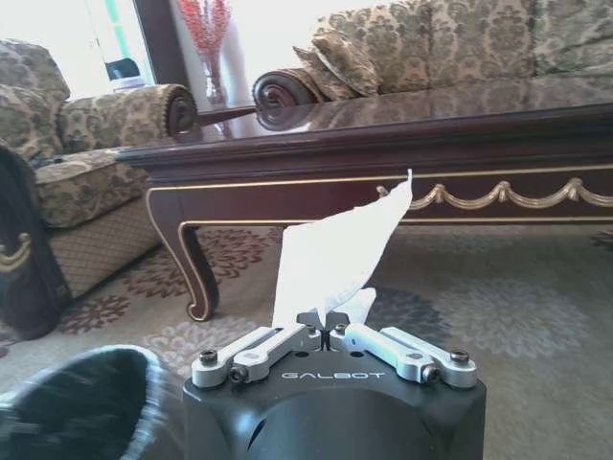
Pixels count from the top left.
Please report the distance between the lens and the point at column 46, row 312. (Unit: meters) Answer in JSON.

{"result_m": 1.134}

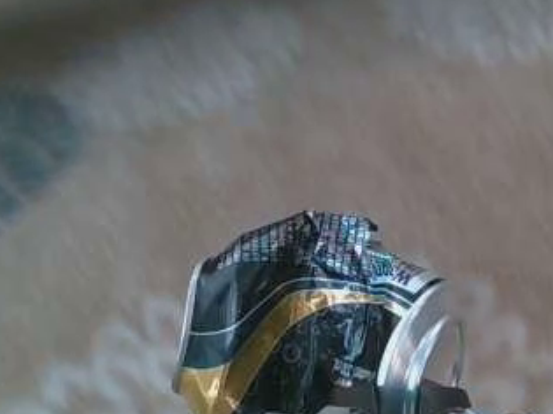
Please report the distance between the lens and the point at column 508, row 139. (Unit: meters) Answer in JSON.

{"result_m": 0.648}

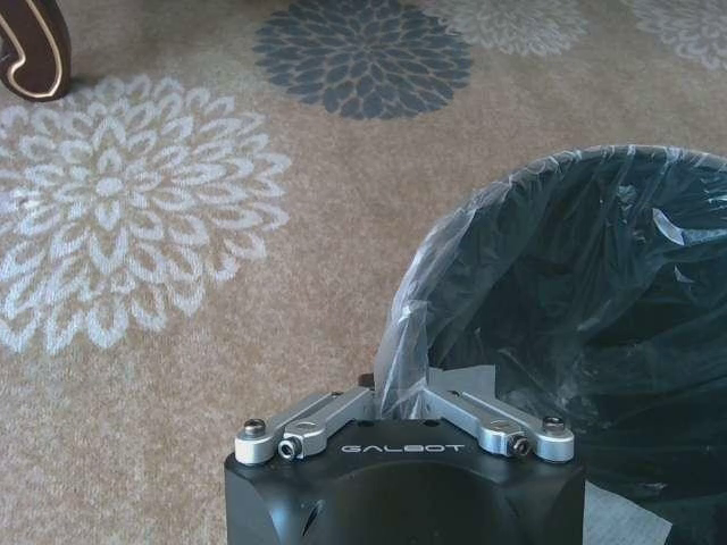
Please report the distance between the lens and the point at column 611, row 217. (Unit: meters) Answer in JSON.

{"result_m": 0.207}

